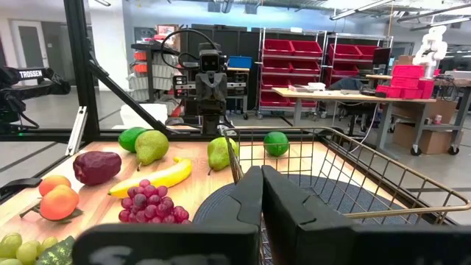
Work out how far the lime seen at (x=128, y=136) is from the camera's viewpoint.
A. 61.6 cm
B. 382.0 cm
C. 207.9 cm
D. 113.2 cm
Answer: A. 61.6 cm
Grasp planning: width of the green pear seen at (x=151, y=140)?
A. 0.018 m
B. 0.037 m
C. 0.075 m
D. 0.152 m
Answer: C. 0.075 m
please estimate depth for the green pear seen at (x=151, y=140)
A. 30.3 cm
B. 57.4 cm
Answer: B. 57.4 cm
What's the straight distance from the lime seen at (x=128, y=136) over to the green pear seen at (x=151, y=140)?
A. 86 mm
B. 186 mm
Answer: A. 86 mm
